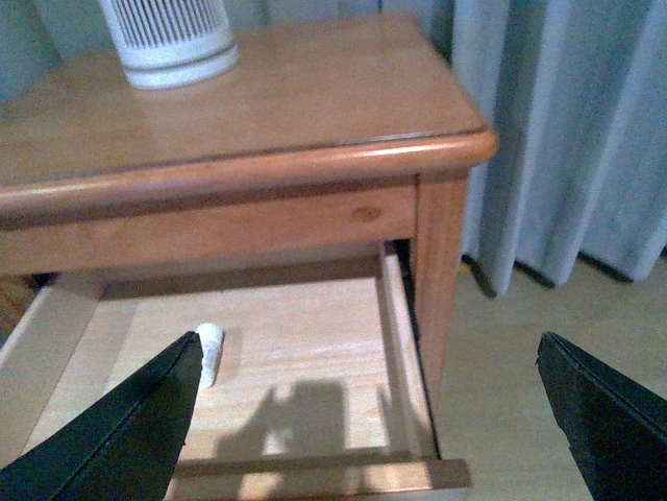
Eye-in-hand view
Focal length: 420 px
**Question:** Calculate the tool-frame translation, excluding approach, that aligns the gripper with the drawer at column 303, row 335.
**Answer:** Go 4.0 cm to the left and 21.6 cm down.

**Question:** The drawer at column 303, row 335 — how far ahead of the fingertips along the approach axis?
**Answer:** 25.3 cm ahead.

